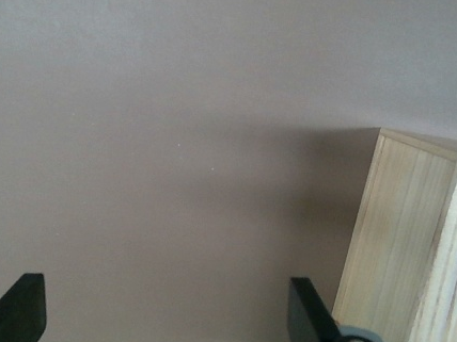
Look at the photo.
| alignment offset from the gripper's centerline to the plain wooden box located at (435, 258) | 0.28 m to the right, 0.09 m down |
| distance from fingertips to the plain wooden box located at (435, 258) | 0.42 m |
